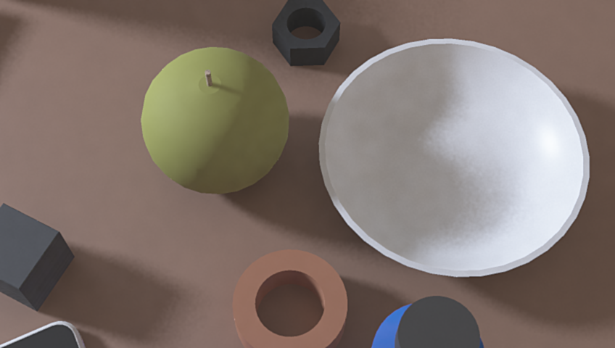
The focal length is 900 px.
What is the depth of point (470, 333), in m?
0.329
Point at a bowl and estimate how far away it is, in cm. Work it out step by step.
Location: (454, 157)
Opposite edges: (320, 158), (588, 158)
Size in pixels = 588 − 320 = 268 px
True size ≈ 13.0 cm
Depth = focal length × true size / size in pixels = 900 × 13.0 / 268 = 43.7 cm
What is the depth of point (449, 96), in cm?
47.8
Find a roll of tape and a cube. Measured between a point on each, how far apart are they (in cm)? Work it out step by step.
Roll of tape: at (285, 273), depth ≈ 42.4 cm
Cube: at (30, 257), depth ≈ 40.9 cm
Gap in the image plane ≈ 11.6 cm
Depth gap = 42.4 − 40.9 = 1.5 cm
Total distance = √(gap in the image plane² + depth gap²) = √(11.6² + 1.5²) = 11.7 cm
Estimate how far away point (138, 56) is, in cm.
49.7
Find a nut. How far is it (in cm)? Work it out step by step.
Location: (306, 17)
Opposite edges: (272, 32), (339, 32)
Size in pixels = 339 − 272 = 67 px
True size ≈ 3.6 cm
Depth = focal length × true size / size in pixels = 900 × 3.6 / 67 = 48.4 cm
